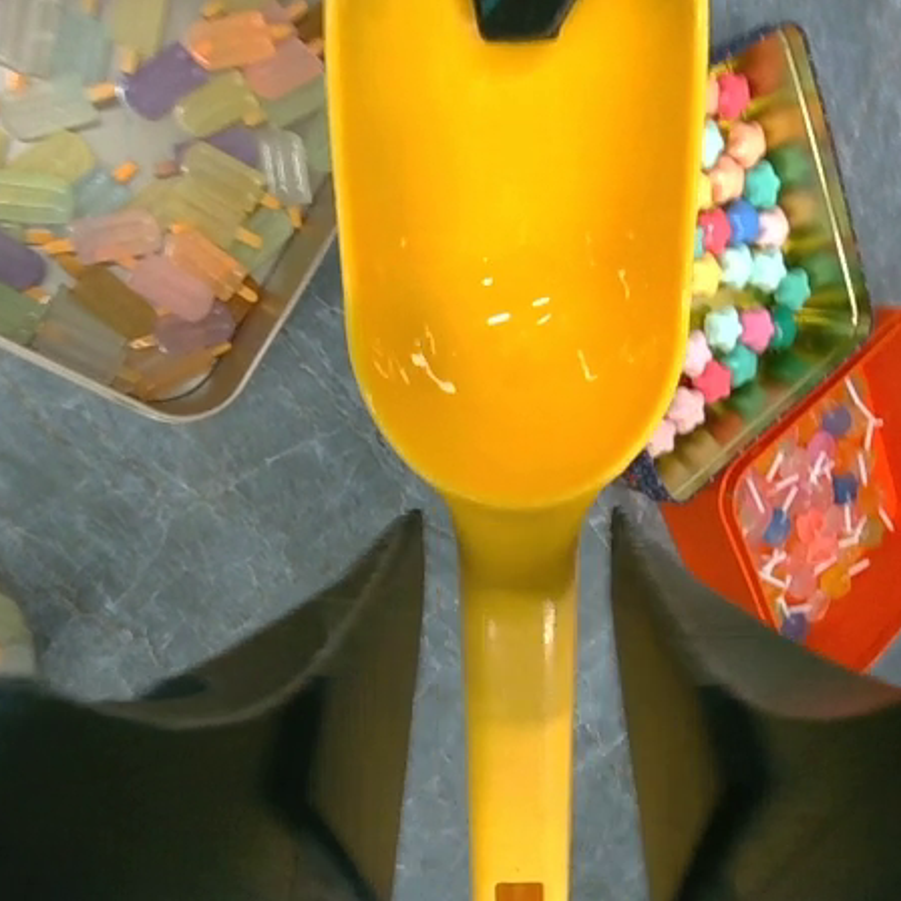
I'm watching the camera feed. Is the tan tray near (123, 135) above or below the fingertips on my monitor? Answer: above
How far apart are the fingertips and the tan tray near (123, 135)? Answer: approx 21.5 centimeters
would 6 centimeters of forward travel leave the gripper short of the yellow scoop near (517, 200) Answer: no
